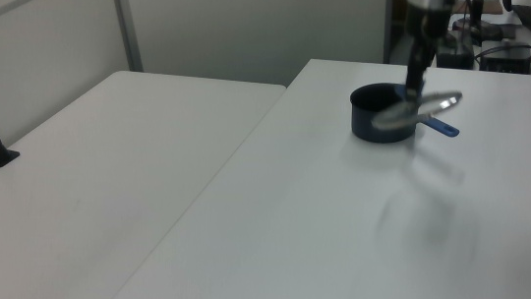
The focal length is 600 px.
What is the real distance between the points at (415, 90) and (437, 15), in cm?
13.7
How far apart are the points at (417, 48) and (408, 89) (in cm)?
7.9
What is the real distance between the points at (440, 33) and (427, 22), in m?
0.034
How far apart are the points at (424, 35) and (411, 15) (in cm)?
4.1
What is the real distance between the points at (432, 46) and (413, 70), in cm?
7.4
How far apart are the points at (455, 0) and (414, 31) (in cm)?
8.1
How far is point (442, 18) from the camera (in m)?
1.013
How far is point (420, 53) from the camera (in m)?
1.043
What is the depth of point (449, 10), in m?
1.031
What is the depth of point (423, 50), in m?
1.043
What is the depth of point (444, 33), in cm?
104.1
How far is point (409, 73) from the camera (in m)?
1.051
